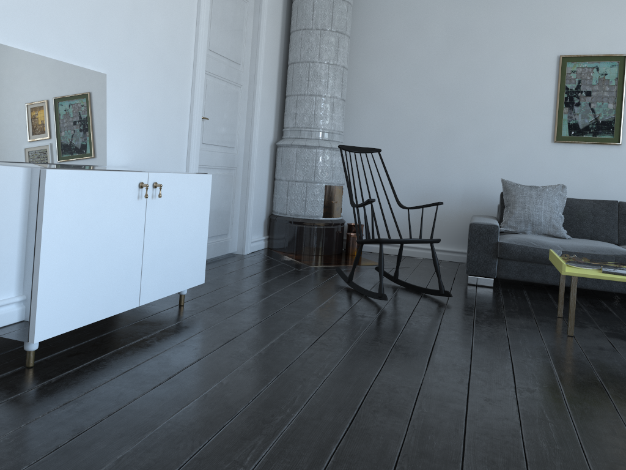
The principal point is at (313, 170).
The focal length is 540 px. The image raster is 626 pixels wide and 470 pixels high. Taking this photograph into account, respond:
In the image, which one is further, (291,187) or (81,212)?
(291,187)

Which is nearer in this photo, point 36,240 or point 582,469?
point 582,469

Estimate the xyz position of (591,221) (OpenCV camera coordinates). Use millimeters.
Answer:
(2348, 430, 4540)

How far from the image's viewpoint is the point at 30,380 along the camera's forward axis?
186cm

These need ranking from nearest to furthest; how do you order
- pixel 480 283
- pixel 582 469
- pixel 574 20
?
pixel 582 469, pixel 480 283, pixel 574 20

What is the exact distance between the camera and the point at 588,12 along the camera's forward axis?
497 centimetres

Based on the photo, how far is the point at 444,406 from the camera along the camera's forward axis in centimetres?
189

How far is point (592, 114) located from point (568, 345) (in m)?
2.91

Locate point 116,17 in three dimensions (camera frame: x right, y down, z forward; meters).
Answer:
(-1.10, -0.86, 3.01)

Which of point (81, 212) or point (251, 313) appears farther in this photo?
point (251, 313)

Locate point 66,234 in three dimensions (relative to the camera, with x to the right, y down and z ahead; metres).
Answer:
(-0.91, 0.24, 1.99)

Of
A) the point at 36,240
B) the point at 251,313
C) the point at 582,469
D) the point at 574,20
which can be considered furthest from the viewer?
the point at 574,20

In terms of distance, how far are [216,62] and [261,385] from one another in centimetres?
286

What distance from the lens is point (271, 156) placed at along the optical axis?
17.4 ft

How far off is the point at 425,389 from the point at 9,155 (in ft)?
6.50

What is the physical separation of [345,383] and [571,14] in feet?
14.4

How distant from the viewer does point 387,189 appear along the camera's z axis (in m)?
5.50

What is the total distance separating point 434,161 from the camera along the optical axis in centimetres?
536

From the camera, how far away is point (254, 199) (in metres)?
4.99

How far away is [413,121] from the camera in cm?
544

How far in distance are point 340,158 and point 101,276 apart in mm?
3255

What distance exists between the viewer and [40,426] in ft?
5.10

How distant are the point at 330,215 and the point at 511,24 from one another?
2.52 meters
